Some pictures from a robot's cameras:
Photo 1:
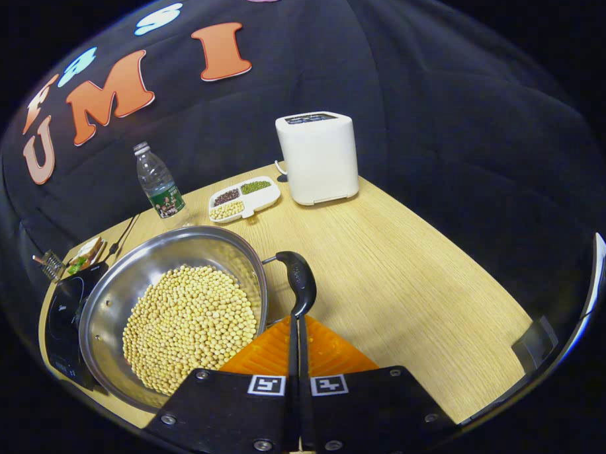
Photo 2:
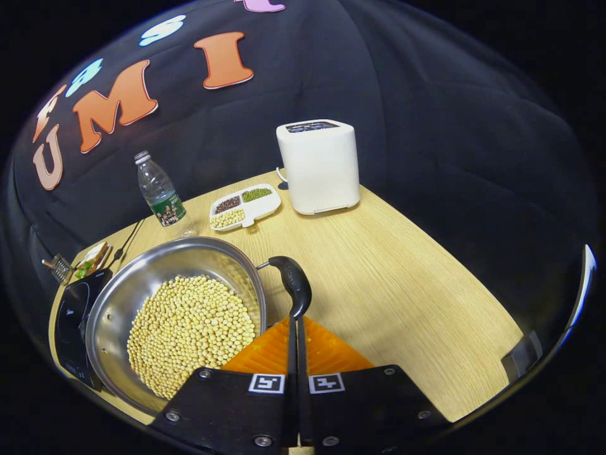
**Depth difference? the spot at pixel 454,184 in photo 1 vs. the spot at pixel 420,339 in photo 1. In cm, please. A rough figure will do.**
42 centimetres.

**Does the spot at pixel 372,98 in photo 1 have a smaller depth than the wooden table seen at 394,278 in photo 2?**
No.

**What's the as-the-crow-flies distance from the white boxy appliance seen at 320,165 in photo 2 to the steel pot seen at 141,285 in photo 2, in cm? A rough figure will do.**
36 centimetres.

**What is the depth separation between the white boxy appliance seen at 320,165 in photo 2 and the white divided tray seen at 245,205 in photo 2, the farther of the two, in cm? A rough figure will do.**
13 centimetres.

